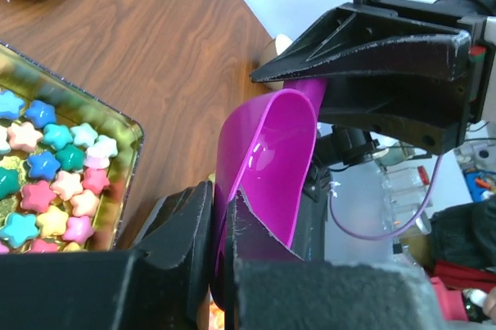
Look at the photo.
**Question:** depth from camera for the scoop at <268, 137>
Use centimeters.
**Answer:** 19.7 cm

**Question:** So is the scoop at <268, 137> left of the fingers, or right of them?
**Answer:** right

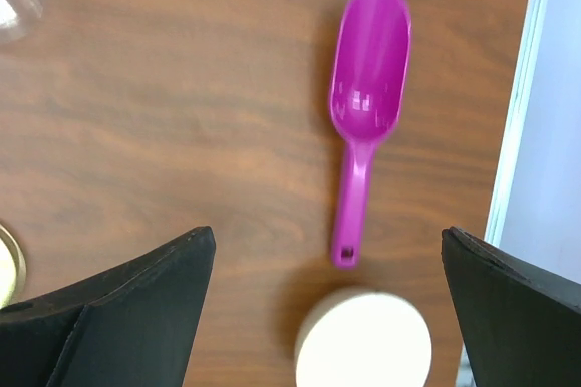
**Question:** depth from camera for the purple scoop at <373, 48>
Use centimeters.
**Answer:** 32.5 cm

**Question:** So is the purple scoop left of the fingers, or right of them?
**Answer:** right

